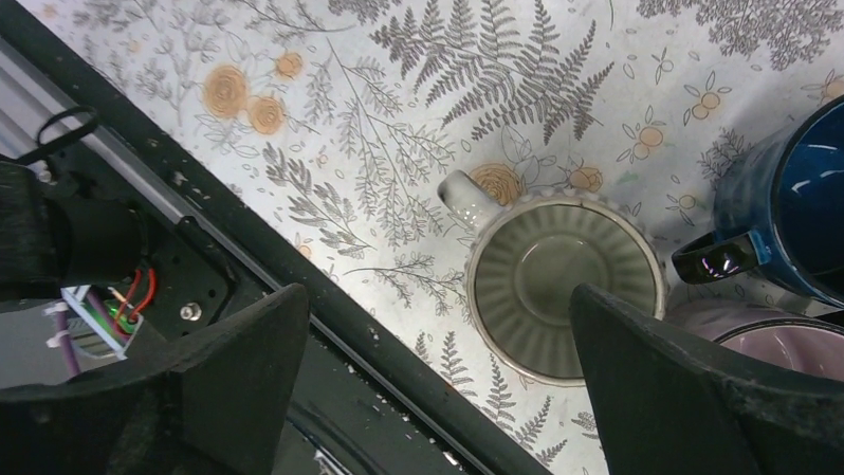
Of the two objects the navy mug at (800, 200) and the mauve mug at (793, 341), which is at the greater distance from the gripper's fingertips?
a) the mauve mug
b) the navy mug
b) the navy mug
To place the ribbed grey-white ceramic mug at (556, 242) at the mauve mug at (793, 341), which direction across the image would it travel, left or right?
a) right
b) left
a) right
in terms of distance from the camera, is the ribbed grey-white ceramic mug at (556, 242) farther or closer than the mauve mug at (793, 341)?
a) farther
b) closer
a) farther
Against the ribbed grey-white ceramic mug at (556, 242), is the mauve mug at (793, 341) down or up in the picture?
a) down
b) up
a) down
